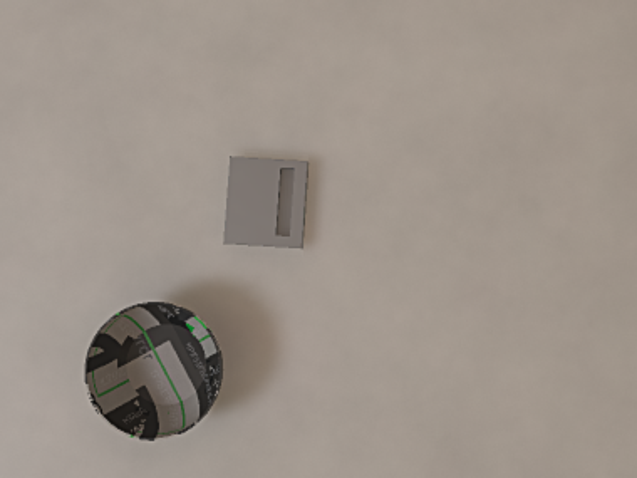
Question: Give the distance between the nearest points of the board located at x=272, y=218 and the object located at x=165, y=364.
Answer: 5 centimeters

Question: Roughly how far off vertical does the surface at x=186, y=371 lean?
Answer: 90°

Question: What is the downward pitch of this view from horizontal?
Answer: 86°

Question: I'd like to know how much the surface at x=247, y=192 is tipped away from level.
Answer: 0°

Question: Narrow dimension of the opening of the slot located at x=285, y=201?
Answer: 1 centimeter

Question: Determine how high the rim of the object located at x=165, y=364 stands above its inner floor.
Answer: 4 centimeters

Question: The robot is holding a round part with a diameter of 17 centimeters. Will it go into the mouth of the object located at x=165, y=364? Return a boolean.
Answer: false

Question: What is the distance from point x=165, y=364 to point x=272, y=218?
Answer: 12 centimeters

